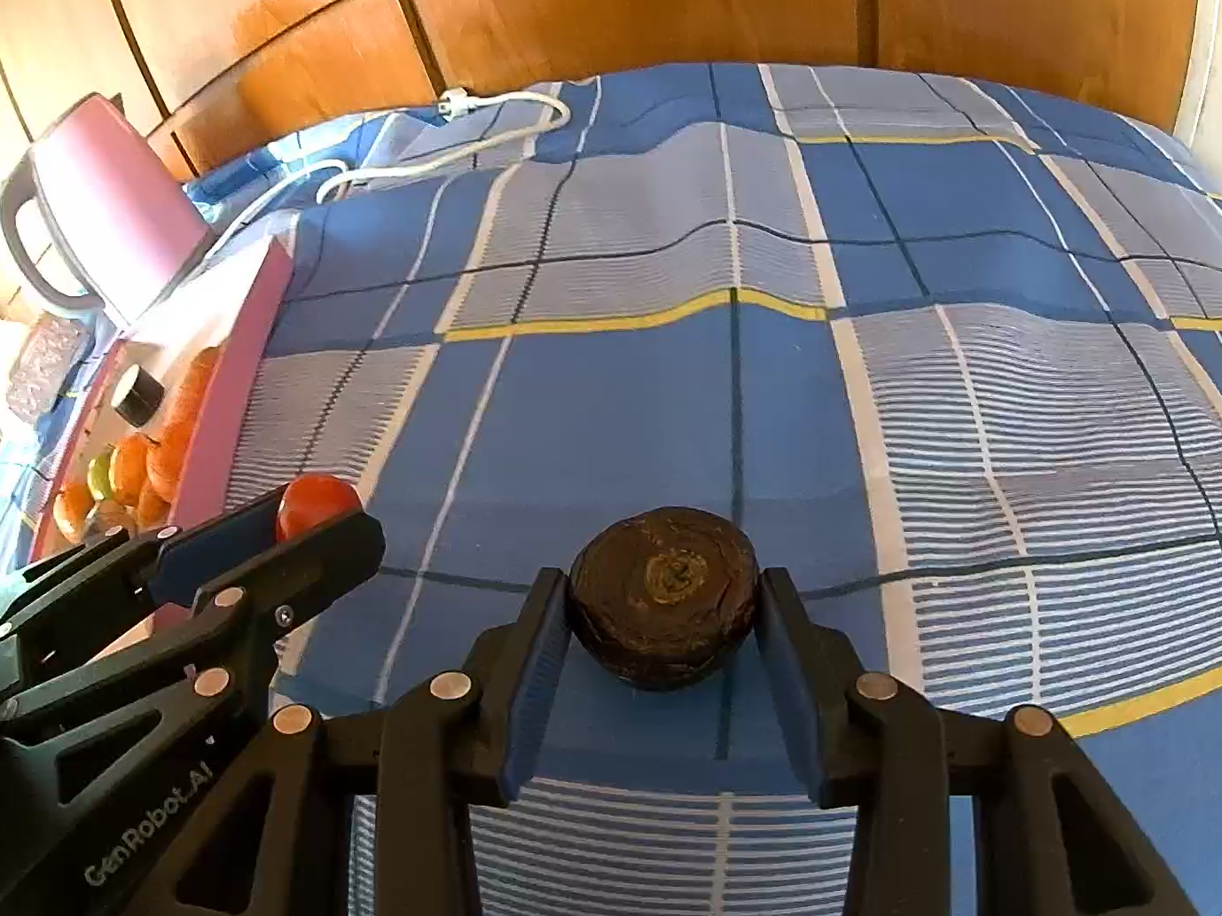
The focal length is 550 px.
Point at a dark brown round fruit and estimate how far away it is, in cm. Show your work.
Pixel: (665, 586)
Opposite edges: (597, 660), (732, 524)
Size in pixels = √((732 − 597)² + (660 − 524)²) = 192 px
Physical size ≈ 4.1 cm
Distance = focal length × physical size ÷ size in pixels = 550 × 4.1 ÷ 192 = 11.7 cm
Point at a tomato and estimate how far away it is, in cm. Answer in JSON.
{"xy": [316, 498], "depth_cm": 12.1}
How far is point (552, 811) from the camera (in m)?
0.105
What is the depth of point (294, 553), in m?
0.099
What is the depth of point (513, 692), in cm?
7.5
